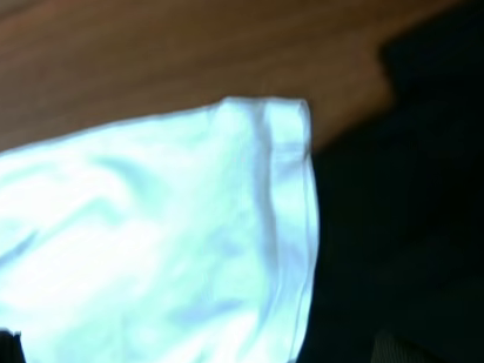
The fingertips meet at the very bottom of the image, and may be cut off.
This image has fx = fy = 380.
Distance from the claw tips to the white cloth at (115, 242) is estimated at 23.0 cm.
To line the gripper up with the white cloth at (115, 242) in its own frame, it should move 6.9 cm left and 8.4 cm down.
